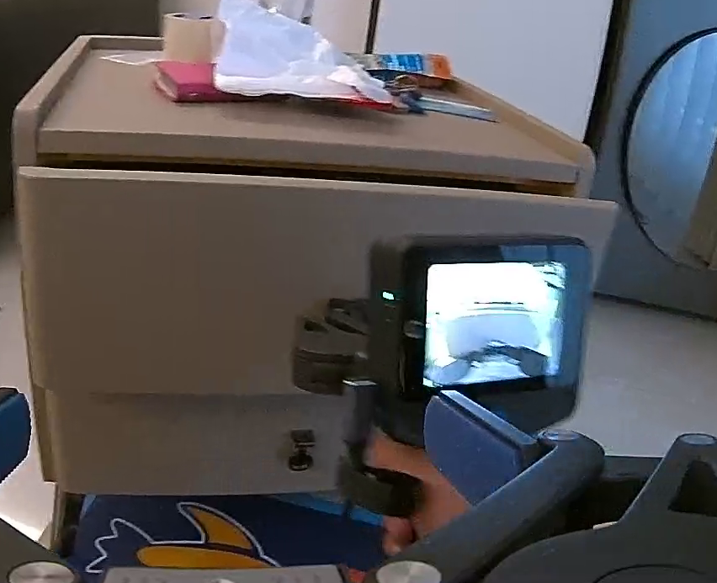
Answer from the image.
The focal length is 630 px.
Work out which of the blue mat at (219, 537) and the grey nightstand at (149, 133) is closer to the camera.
In the comparison between the blue mat at (219, 537) and the grey nightstand at (149, 133), the closer to the camera is the grey nightstand.

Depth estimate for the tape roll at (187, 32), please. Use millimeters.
The camera is separated from the tape roll at (187, 32) by 543 mm.

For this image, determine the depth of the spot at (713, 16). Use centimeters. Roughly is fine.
The distance between the lens and the spot at (713, 16) is 101 cm.

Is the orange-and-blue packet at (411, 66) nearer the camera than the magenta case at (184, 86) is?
no

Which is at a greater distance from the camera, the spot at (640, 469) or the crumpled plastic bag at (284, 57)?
Comparing how far the spot at (640, 469) and the crumpled plastic bag at (284, 57) are from the camera, the farther is the crumpled plastic bag at (284, 57).

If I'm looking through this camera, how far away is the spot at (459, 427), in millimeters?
Relative to the camera, the spot at (459, 427) sits at a depth of 130 mm.

